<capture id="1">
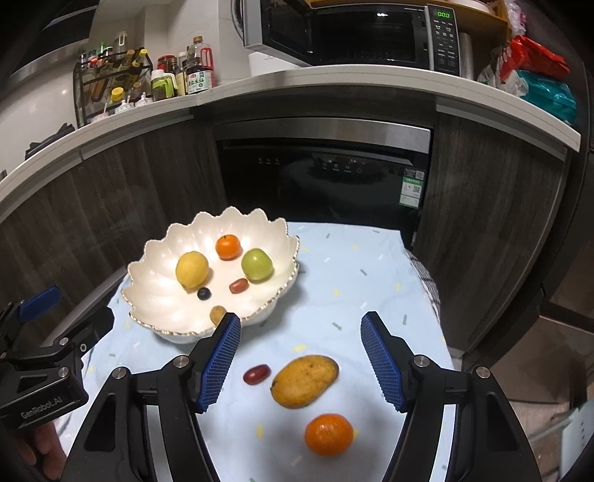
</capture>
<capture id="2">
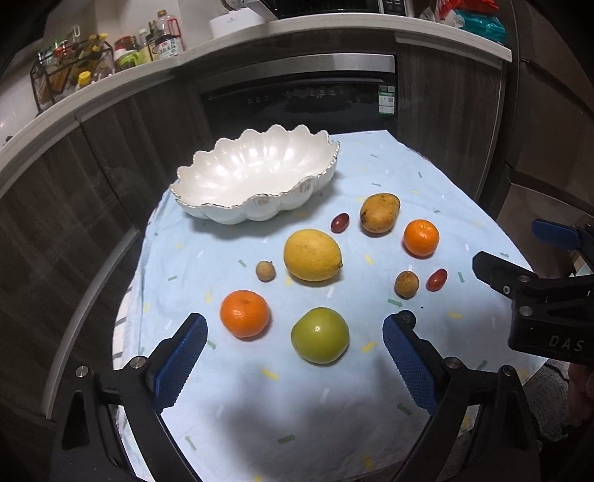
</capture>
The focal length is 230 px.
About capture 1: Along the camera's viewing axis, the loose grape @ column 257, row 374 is 23 centimetres out.
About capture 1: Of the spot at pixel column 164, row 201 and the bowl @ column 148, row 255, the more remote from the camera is the spot at pixel column 164, row 201.
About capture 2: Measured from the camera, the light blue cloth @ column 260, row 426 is 15 centimetres away.
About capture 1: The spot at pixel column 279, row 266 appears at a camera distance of 35 centimetres.
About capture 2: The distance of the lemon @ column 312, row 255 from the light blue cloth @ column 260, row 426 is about 17 centimetres.
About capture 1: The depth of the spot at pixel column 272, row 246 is 39 centimetres.
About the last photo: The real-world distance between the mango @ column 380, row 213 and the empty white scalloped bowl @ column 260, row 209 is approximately 14 centimetres.
